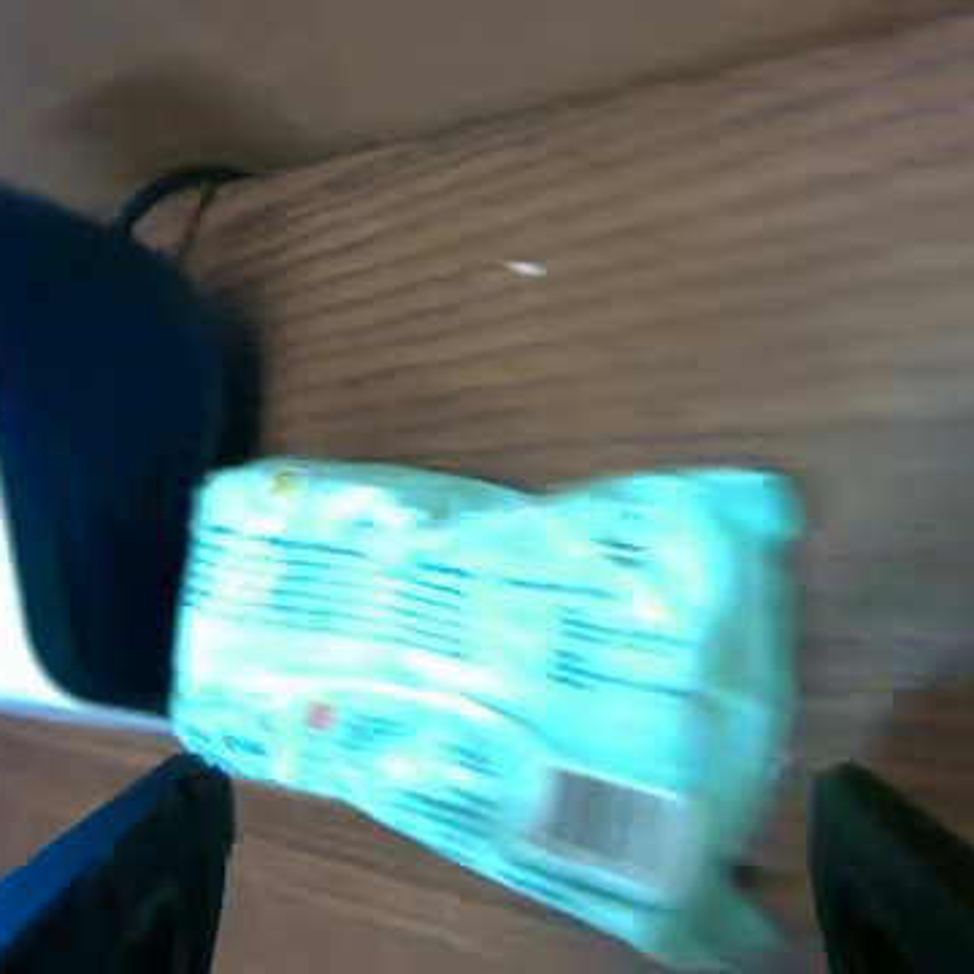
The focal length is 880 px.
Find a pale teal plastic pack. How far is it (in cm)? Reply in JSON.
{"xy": [482, 661], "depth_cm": 15.7}
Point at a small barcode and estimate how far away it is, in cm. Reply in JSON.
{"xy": [615, 823], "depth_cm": 14.8}
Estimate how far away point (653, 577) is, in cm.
14.6
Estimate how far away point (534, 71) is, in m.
0.193
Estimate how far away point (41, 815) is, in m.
0.235
